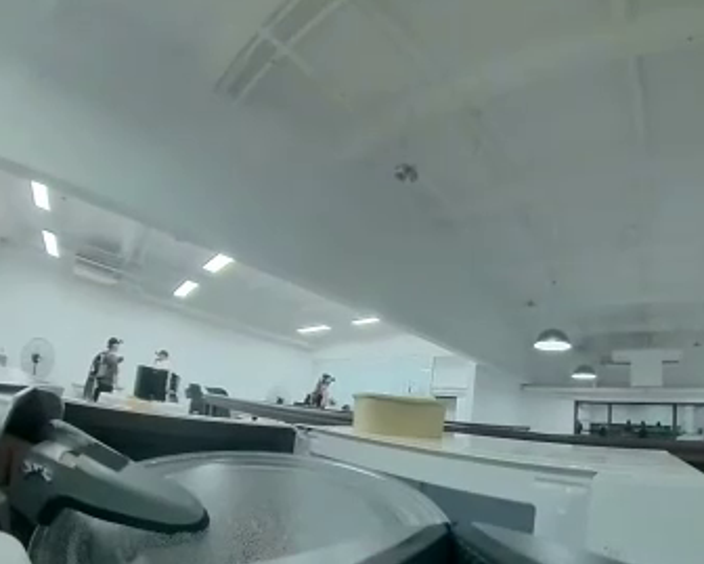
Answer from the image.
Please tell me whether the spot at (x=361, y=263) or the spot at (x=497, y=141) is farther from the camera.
spot at (x=361, y=263)

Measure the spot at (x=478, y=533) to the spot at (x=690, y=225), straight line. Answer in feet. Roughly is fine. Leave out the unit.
14

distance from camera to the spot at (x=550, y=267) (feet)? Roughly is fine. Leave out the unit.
12

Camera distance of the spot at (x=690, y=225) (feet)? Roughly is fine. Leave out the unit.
8

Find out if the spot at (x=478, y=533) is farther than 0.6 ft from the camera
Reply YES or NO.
NO.

